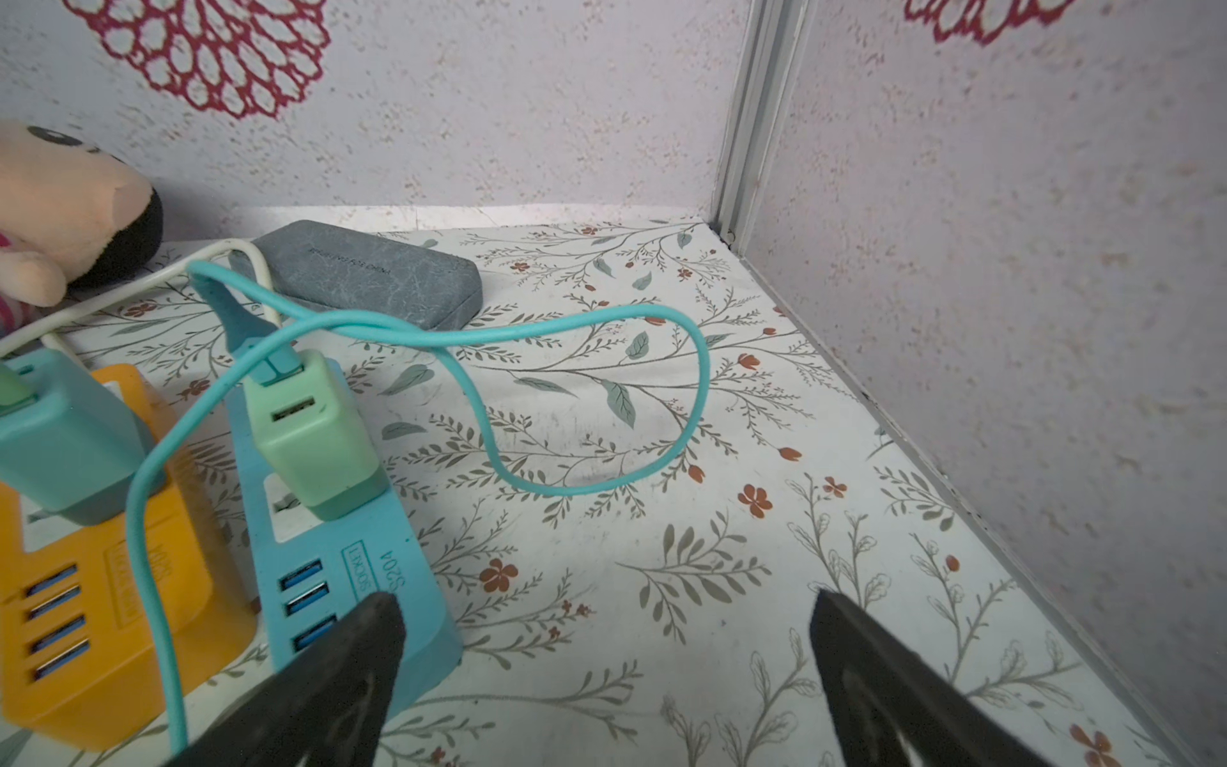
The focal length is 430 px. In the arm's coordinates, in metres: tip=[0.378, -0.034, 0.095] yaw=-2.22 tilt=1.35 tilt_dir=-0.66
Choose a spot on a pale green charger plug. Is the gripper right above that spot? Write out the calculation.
Pale green charger plug: pixel (312, 440)
Going straight down, the gripper lands at: (602, 734)
Gap right in the image ≈ -0.099 m
Gap up in the image ≈ 0.056 m
Image right, in the arm's axes = (cos(yaw), sin(yaw)) = (cos(-2.22), sin(-2.22)) = (-0.605, -0.797)
Image up, in the arm's axes = (-sin(yaw), cos(yaw)) = (0.797, -0.605)
Move = gap right × image right + gap up × image up = -0.099 × (-0.605, -0.797) + 0.056 × (0.797, -0.605) = (0.105, 0.045) m
Goal = tip + move = (0.378, -0.034) + (0.105, 0.045) = (0.483, 0.011) m
Length of the move = √(0.105² + 0.045²) = 0.114 m
Lined up (within 0.02 m)? 0.114 ≥ 0.02, so no
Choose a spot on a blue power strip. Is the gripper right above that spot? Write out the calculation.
Blue power strip: pixel (355, 555)
Going straight down, the gripper lands at: (602, 734)
Gap right in the image ≈ -0.094 m
Gap up in the image ≈ 0.043 m
Image right, in the arm's axes = (cos(yaw), sin(yaw)) = (cos(-2.22), sin(-2.22)) = (-0.605, -0.797)
Image up, in the arm's axes = (-sin(yaw), cos(yaw)) = (0.797, -0.605)
Move = gap right × image right + gap up × image up = -0.094 × (-0.605, -0.797) + 0.043 × (0.797, -0.605) = (0.091, 0.049) m
Goal = tip + move = (0.378, -0.034) + (0.091, 0.049) = (0.469, 0.015) m
Length of the move = √(0.091² + 0.049²) = 0.103 m
Lined up (within 0.02 m)? 0.103 ≥ 0.02, so no
